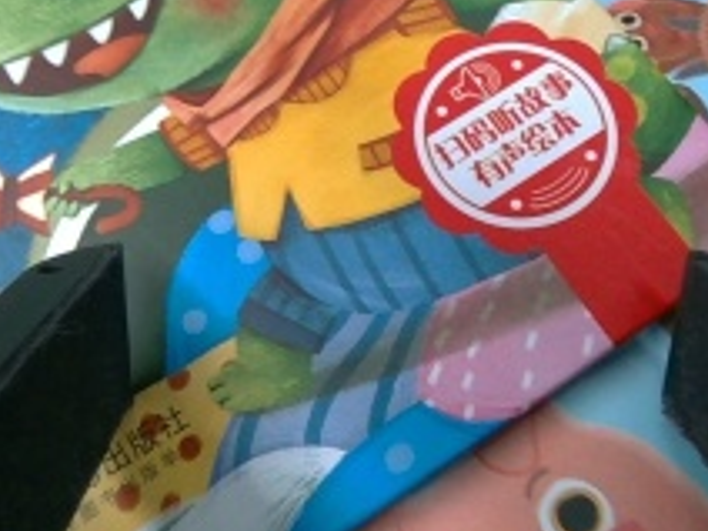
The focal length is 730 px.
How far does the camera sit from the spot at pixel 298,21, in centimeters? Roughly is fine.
11 centimeters
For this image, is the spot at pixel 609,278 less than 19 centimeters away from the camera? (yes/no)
Yes
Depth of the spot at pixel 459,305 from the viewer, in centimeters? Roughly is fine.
10 centimeters
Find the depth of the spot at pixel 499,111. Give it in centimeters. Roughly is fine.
10 centimeters
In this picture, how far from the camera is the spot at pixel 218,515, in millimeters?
89 millimeters
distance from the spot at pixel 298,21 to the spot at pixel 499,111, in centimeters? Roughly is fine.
3 centimeters
